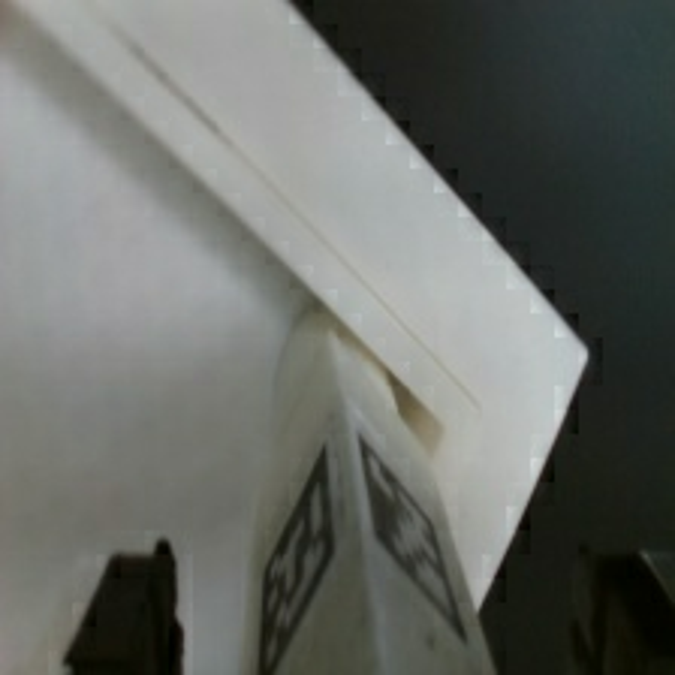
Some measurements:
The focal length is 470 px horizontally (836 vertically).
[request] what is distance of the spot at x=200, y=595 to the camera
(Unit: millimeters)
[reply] 148 millimeters
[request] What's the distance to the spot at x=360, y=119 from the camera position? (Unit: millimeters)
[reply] 101 millimeters
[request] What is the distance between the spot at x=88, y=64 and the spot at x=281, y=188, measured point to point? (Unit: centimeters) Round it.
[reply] 4 centimeters
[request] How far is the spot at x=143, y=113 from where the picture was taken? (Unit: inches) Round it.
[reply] 4 inches
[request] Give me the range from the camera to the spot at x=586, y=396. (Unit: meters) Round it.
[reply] 0.15 meters
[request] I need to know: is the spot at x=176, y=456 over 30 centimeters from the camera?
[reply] No
